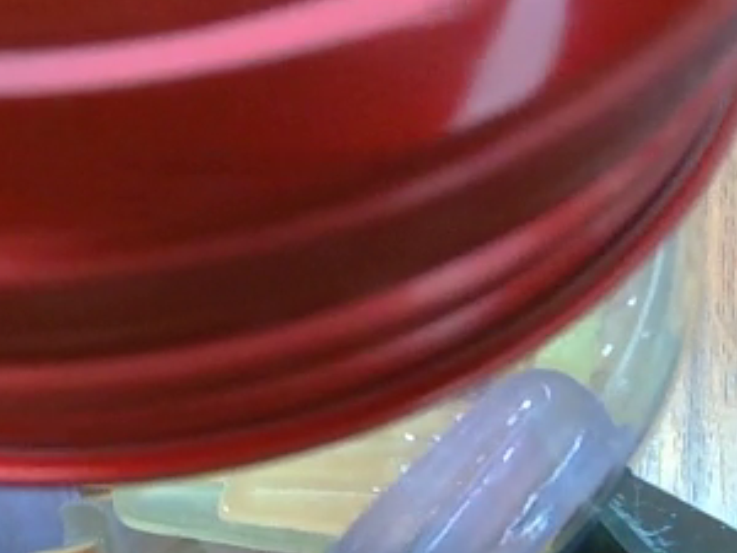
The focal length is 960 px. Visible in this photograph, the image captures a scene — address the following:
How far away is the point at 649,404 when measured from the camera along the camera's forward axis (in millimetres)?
159

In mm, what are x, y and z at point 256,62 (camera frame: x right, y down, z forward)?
(-5, -10, 45)

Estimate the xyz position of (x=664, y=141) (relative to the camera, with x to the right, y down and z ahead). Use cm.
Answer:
(1.7, -0.8, 5.5)

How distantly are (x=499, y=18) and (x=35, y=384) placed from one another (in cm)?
3.0

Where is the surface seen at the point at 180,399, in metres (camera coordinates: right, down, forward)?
(-0.010, 0.006, 0.051)

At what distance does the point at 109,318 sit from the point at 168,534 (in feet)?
0.099

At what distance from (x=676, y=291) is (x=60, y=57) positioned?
0.144 meters

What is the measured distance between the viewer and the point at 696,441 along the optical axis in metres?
0.158

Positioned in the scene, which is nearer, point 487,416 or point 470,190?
point 470,190

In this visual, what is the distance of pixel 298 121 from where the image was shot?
0.045 m

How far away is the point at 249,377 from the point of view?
51 millimetres

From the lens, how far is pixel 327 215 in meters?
0.045

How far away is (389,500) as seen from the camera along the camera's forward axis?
0.233 feet

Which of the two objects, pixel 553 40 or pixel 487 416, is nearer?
pixel 553 40

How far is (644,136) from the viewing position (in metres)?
0.053

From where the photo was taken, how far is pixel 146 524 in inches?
2.76

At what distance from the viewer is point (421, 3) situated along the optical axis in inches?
1.83

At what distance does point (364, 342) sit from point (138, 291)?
0.013 meters

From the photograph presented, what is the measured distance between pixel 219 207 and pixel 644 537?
0.066 metres

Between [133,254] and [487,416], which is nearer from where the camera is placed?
[133,254]
